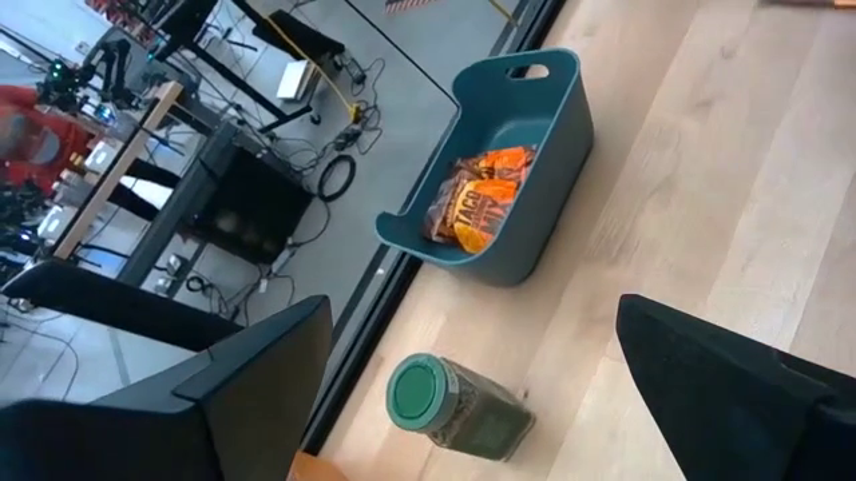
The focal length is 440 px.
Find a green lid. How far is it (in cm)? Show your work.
Location: (423, 381)
Endpoints: (422, 354), (422, 430)
Size in the image = 430 - 354 = 76 px
Actual size: about 4.2 cm
Distance from the camera = focal length * actual size / size in the image = 440 * 4.2 / 76 = 24.3 cm
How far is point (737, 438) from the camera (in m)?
0.070
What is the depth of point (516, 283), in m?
0.373
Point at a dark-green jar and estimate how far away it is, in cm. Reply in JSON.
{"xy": [447, 402], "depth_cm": 24.3}
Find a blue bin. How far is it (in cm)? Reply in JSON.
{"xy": [518, 111], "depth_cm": 44.5}
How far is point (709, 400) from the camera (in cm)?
7.6
